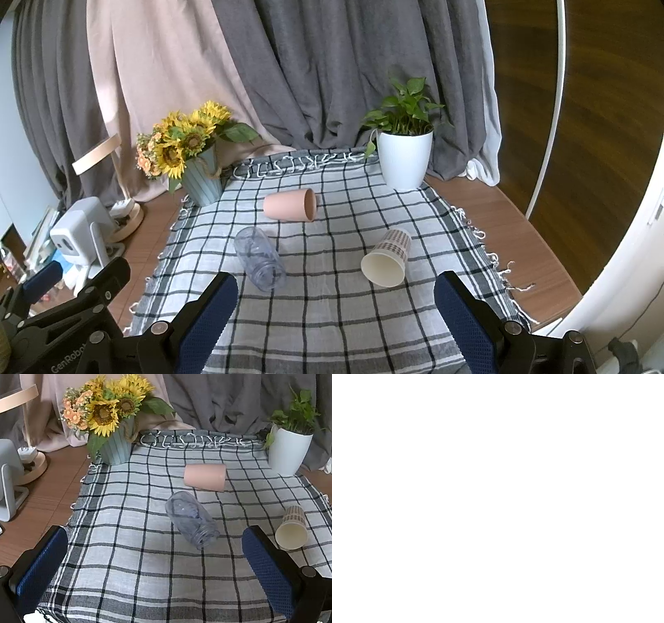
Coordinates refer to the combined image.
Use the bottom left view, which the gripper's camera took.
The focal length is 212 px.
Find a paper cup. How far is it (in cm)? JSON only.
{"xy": [292, 528], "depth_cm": 35.2}
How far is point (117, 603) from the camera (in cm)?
30.3
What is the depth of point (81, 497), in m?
0.54
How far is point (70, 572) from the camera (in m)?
0.35
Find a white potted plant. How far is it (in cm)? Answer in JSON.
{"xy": [292, 440], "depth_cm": 50.9}
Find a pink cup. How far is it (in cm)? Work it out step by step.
Location: (205, 477)
Edges: (183, 477), (225, 477)
Span in the image = 225 - 183 = 42 px
Physical span: about 10.9 cm
Distance from the camera = focal length * physical span / span in the image = 212 * 10.9 / 42 = 55.0 cm
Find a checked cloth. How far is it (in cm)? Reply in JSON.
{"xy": [144, 564], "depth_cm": 37.2}
